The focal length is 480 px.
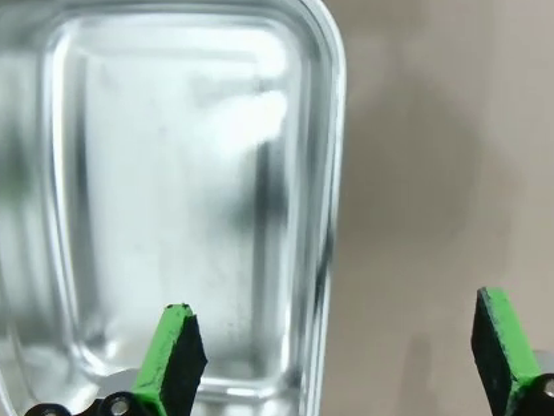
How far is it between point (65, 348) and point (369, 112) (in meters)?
0.181

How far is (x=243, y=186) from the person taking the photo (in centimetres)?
18.8

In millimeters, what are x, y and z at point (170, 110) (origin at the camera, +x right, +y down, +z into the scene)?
(-41, -37, 181)

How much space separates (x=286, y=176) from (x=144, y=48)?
0.242 ft

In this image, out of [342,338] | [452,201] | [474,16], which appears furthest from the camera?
[342,338]

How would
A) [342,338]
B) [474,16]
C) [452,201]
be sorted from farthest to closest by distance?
1. [342,338]
2. [452,201]
3. [474,16]

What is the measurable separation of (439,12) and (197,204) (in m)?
0.119

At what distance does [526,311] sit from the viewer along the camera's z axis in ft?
0.645

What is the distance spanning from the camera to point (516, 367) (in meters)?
0.095

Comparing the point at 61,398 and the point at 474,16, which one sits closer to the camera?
the point at 474,16

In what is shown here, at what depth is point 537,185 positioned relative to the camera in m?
0.178

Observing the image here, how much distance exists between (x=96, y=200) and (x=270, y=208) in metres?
0.074

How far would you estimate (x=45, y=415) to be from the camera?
9.0 cm

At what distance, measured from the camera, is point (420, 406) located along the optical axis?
0.710 feet

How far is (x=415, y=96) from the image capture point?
0.172 metres

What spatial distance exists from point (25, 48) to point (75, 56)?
2.1 cm

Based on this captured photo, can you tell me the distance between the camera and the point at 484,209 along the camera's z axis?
0.183m

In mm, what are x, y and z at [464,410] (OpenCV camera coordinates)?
(92, 103, 216)

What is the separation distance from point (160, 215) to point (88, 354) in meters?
0.087

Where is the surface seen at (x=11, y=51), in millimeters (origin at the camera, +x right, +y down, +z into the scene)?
(-102, -57, 157)

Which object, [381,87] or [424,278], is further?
[424,278]

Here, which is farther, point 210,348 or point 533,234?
point 210,348

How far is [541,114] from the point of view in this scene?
16.9cm
